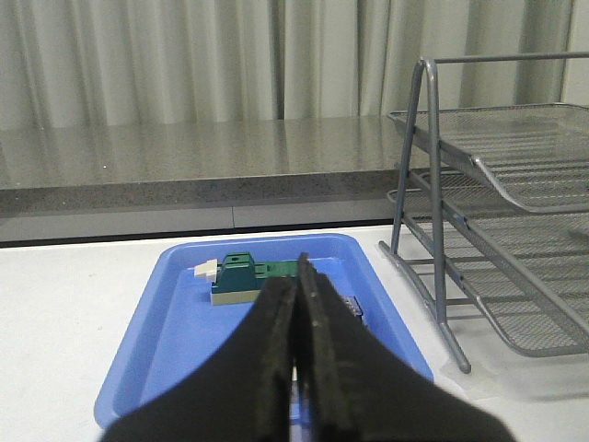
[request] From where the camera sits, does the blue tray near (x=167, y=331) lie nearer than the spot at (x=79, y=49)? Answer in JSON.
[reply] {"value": true}
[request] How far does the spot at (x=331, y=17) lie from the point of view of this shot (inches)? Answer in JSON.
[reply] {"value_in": 44.2}
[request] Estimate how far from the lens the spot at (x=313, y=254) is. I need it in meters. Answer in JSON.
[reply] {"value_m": 0.629}
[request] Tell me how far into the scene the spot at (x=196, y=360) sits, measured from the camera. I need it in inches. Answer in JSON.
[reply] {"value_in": 16.9}
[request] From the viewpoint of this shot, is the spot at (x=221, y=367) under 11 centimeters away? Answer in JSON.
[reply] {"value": true}
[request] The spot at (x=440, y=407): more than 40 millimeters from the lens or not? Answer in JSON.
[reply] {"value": true}
